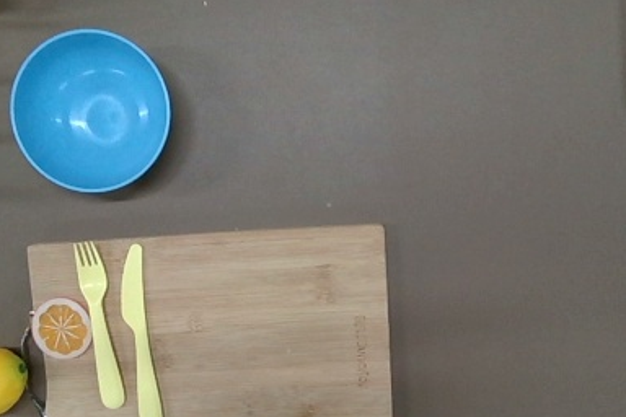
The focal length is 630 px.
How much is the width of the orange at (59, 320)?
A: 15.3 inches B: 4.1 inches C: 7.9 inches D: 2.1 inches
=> D
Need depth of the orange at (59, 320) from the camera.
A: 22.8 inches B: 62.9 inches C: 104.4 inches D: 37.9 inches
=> A
